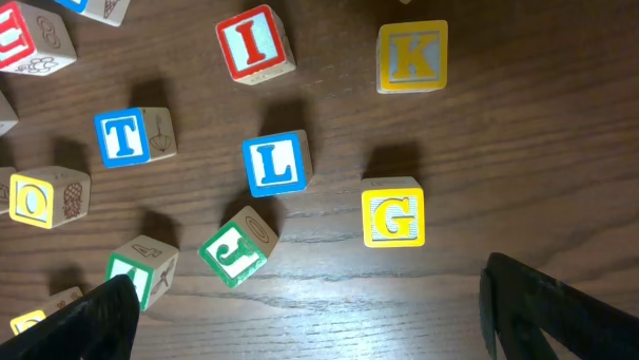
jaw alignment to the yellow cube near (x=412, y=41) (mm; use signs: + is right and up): +52, +59
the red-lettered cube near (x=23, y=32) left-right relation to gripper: left
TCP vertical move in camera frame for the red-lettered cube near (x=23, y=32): up
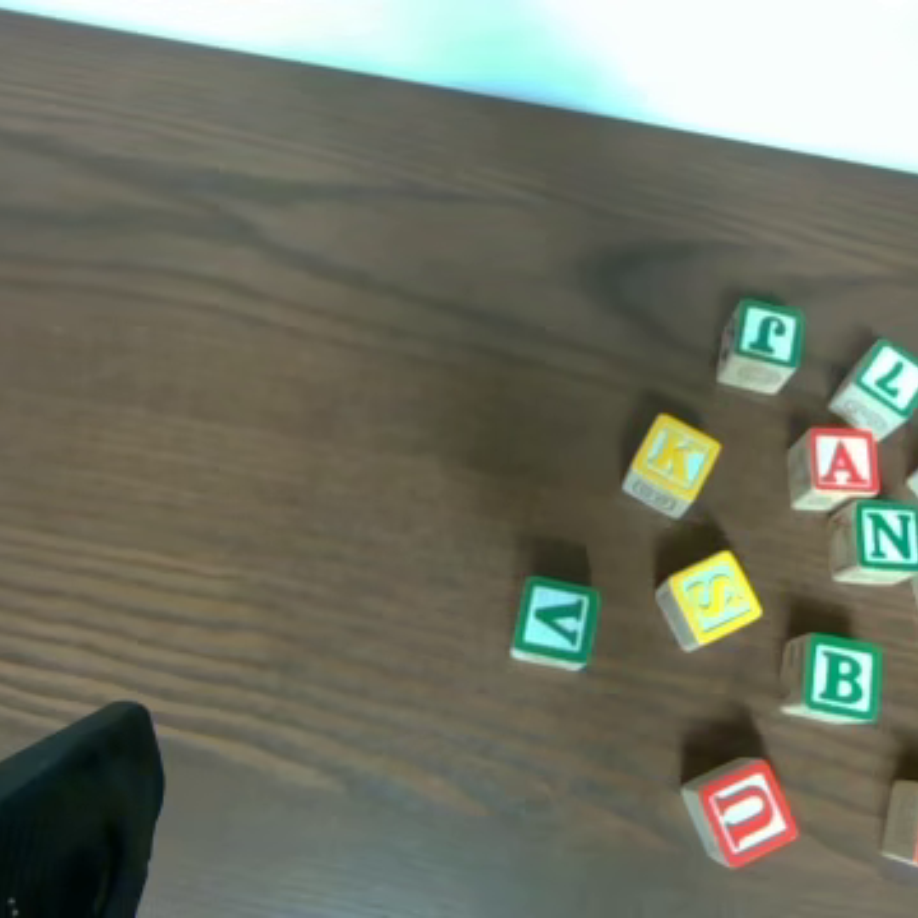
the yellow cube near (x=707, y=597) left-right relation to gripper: right
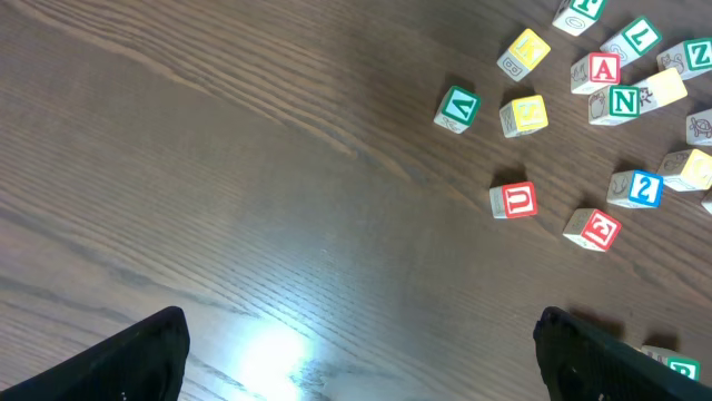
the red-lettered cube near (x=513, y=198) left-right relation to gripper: right
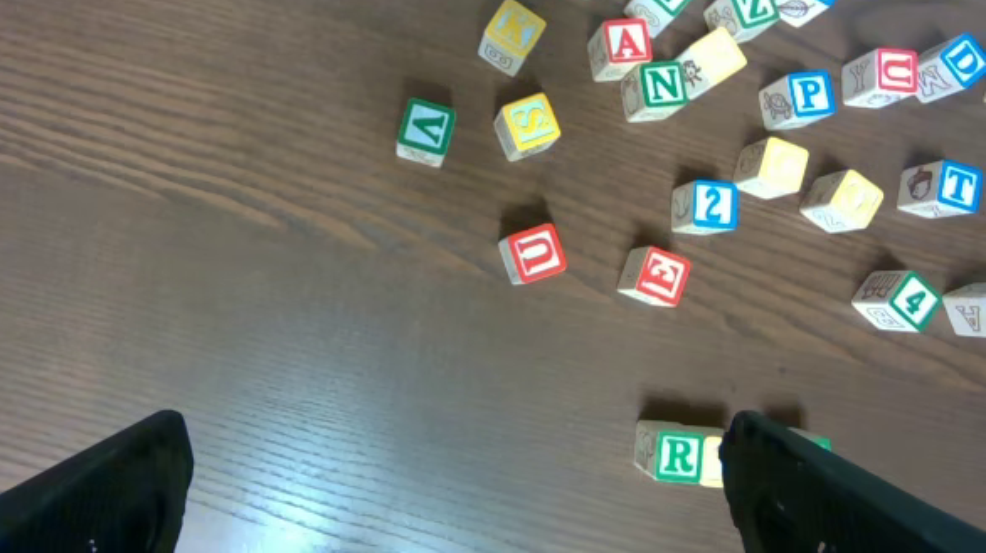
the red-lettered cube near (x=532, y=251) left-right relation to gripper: right
